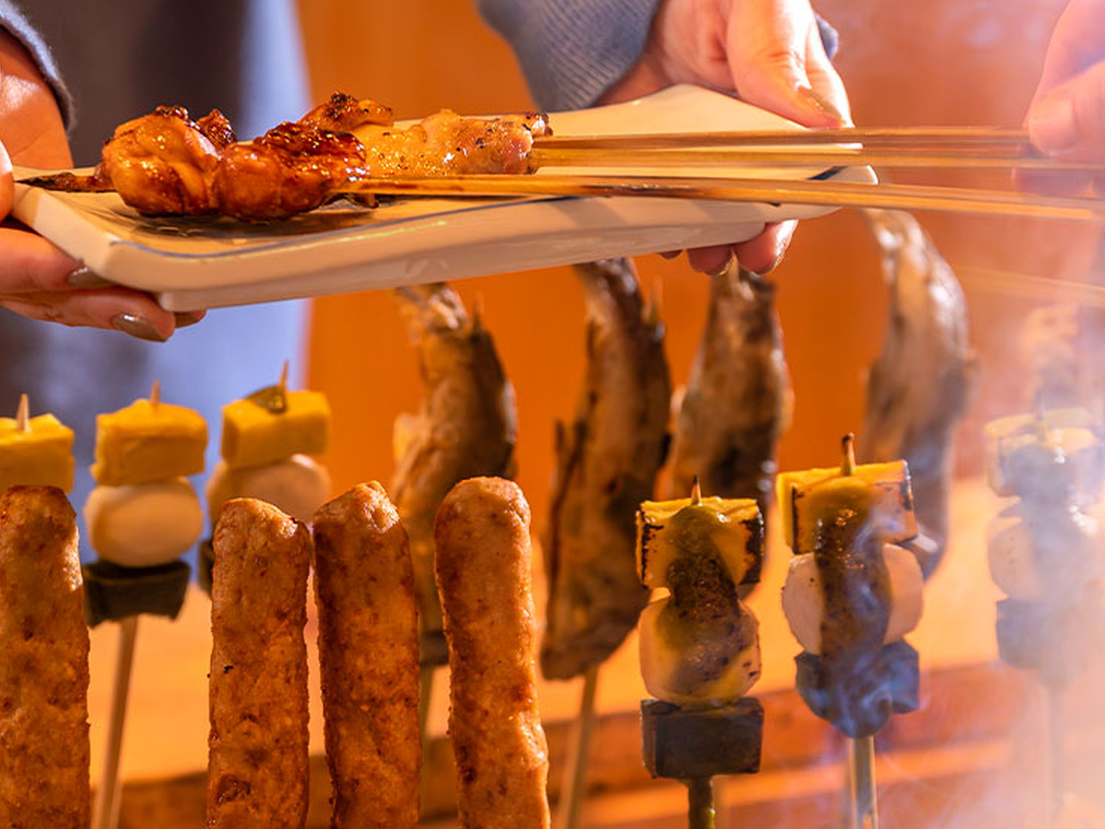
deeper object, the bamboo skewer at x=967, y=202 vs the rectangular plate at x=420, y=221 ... the rectangular plate
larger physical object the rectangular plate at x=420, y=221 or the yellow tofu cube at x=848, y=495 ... the rectangular plate
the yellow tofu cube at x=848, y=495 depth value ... 77.9 cm
